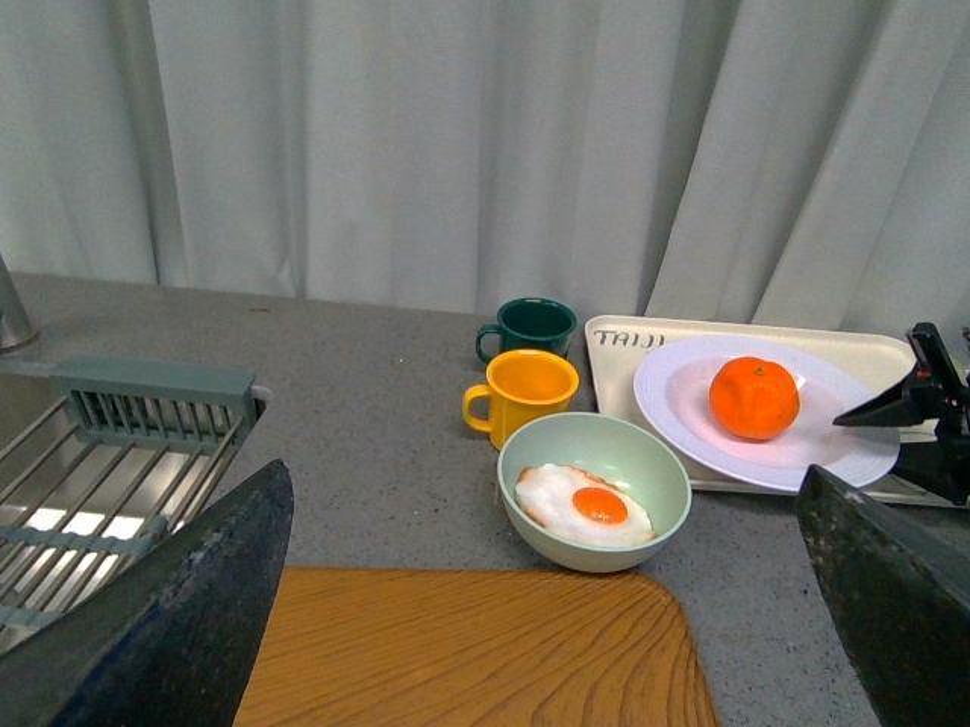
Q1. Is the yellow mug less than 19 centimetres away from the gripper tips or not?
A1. no

